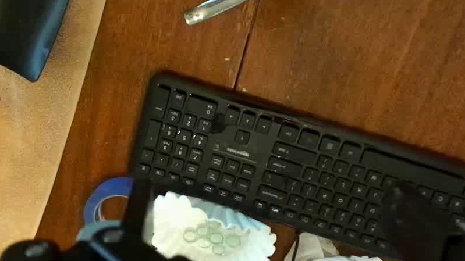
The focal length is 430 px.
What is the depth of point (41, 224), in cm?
62.1
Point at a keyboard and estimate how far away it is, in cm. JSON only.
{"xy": [302, 171], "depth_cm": 49.3}
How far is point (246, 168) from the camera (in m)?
0.504
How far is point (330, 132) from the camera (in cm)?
47.4
